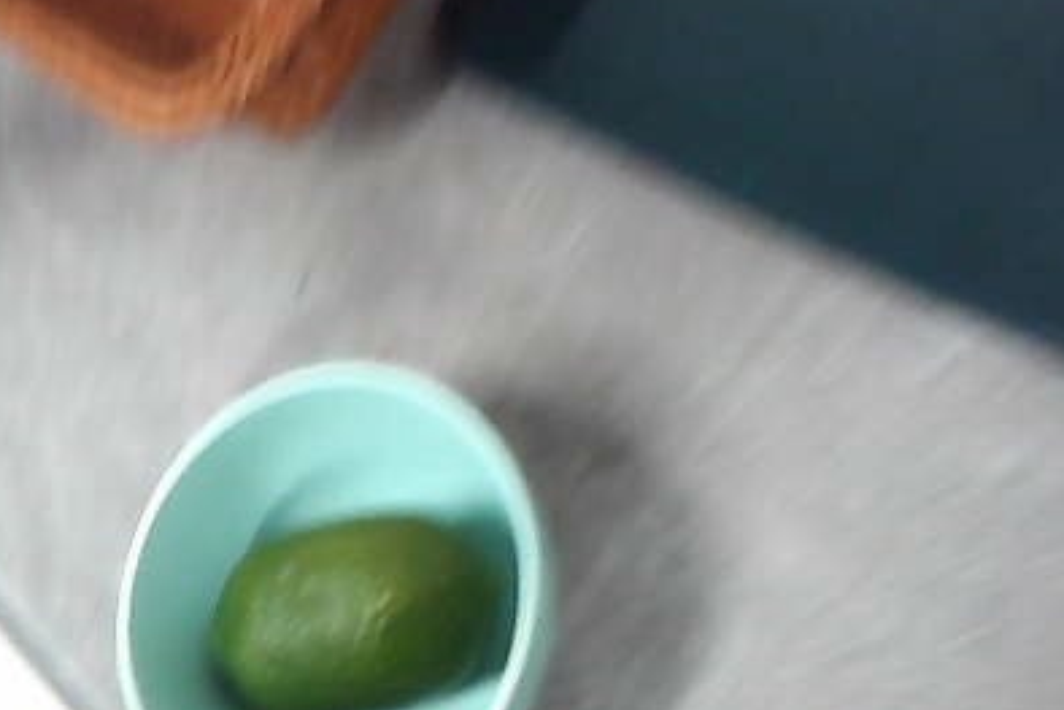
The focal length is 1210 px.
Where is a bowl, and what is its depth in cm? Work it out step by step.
Pixel: (333, 441)
Endpoints: (127, 705), (533, 502)
Apparent span = √((533 − 127)² + (705 − 502)²) = 454 px
Real span ≈ 11.8 cm
Depth = focal length × real span ÷ apparent span = 1210 × 11.8 ÷ 454 = 31.4 cm
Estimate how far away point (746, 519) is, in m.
0.312
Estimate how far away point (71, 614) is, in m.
0.410
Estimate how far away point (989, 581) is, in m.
0.282
